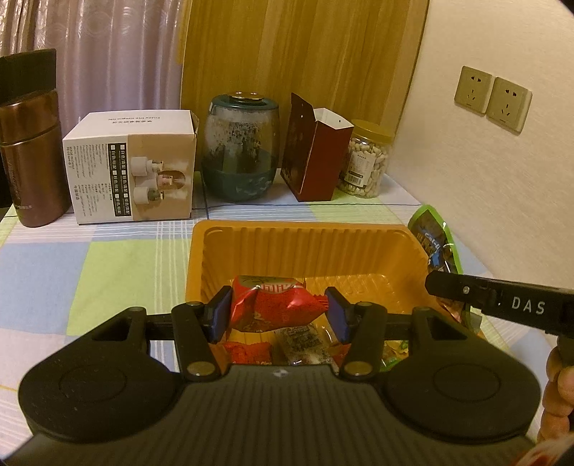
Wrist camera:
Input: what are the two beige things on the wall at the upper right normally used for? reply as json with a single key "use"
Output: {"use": "plugging in electrical devices or switching power"}
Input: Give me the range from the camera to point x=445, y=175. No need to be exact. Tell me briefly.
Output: About 485 mm.
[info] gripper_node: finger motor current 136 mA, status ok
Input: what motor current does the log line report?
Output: the log line reports a finger motor current of 136 mA.
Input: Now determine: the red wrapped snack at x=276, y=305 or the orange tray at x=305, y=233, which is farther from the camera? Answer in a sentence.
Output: The orange tray lies farther out.
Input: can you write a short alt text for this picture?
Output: a black two-fingered gripper holds a shiny red packet over an open bin on a table, with jars and boxes behind it.
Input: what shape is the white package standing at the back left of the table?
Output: it's a rectangular box.
